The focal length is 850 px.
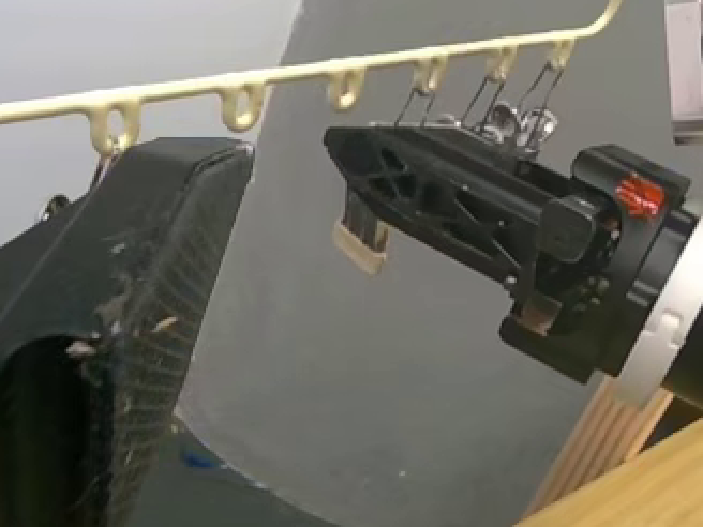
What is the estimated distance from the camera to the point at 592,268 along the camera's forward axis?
21.0 centimetres

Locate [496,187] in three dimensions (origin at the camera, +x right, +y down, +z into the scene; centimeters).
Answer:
(3.7, -1.9, 21.2)

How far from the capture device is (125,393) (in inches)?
2.71

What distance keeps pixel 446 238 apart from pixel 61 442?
0.532 ft

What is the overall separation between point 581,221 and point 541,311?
29mm

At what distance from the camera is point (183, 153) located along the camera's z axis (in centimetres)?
8.8

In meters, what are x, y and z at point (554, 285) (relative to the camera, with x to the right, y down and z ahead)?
(0.052, 0.006, 0.214)

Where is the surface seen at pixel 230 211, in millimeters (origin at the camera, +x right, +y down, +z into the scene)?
(-13, -6, 96)

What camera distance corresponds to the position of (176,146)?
0.090 meters

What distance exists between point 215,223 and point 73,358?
0.027 m

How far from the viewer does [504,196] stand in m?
0.211

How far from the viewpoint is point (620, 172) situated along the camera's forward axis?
21.4 cm

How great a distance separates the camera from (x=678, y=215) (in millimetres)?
211

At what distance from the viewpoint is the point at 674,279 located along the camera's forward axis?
8.15 inches

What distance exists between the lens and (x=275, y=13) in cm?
101.3
